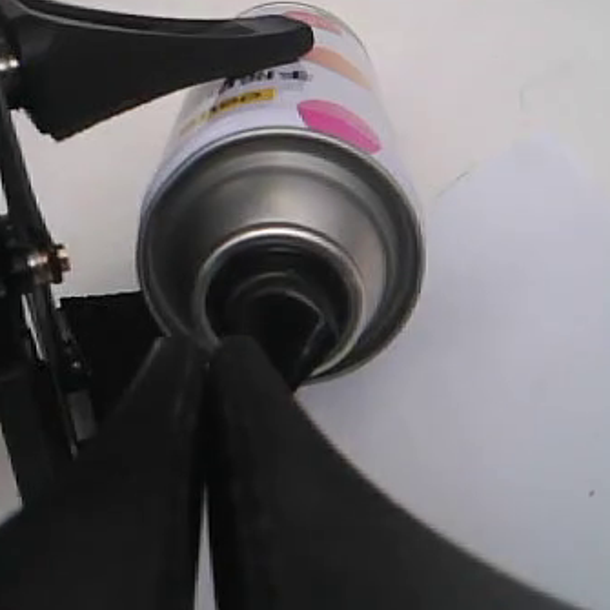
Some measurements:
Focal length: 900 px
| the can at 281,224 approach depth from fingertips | 0.05 meters |
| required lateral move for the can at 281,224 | right |
